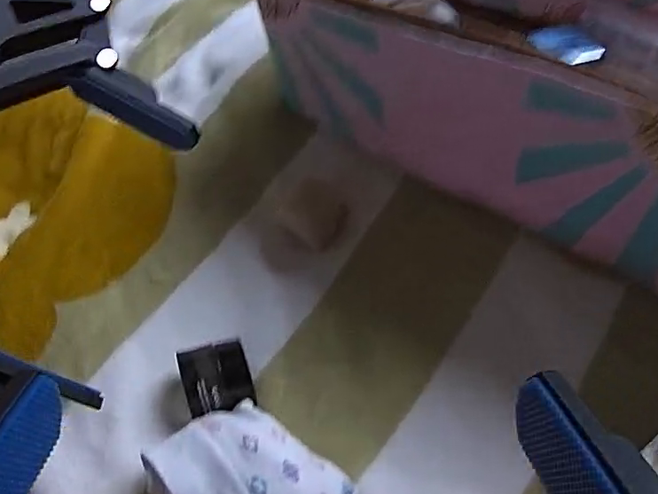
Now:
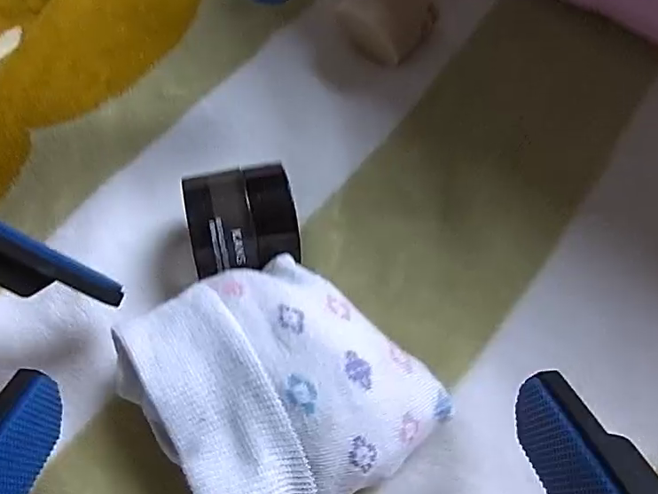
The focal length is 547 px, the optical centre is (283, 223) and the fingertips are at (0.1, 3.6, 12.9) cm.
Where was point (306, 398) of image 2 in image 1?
[261, 489]
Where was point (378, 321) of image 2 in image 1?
[304, 440]
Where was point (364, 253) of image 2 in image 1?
[298, 392]
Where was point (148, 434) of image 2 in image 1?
out of view
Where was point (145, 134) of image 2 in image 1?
[143, 310]
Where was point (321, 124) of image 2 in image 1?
[266, 301]
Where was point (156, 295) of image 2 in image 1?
[164, 428]
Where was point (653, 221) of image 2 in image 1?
[505, 353]
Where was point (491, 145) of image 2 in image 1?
[387, 307]
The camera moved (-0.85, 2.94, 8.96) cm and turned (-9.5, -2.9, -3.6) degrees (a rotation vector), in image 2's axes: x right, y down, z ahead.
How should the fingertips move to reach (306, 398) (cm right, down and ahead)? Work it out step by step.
Same point in image 1: (261, 489)
Lens distortion: too large to triangulate
Depth by eye ~ 11.2 cm
Right of the camera = (x - centre x) * depth / focal length = (306 - 283) * 11.2 / 547 = 0.5 cm
Down from the camera = (y - centre y) * depth / focal length = (398 - 223) * 11.2 / 547 = 3.6 cm
From the fingertips = (right, down, depth) - fingertips = (0.5, 3.6, 11.2) - (0.1, 3.6, 12.9) = (0.4, 0.0, -1.7) cm
Between the fingers? yes
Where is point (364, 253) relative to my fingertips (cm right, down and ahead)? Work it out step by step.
Same point in image 1: (298, 392)
Lens distortion: small
With the camera's turn undone = (298, 392) rotated by (9.5, 2.9, 3.6) degrees = (317, 298)
Parallax in x = 317 - 364 = -47 px
Pixels from centre = 317 - 283 = 34 px
Depth = (focal length * move right - pixels from centre * move ahead) / parallax = (547 * (-0.85) - 34 * 8.96) / (-47) = (-464.95 - 304.64) / (-47) = -769.59 / (-47) = 16.4 cm
Right of the camera = (x - centre x) * depth / focal length = (364 - 283) * 16.4 / 547 = 2.4 cm
Down from the camera = (y - centre y) * depth / focal length = (253 - 223) * 16.4 / 547 = 0.9 cm
From the fingertips = (right, down, depth) - fingertips = (2.4, 0.9, 16.4) - (0.1, 3.6, 12.9) = (2.3, -2.7, 3.5) cm
Between the fingers? no
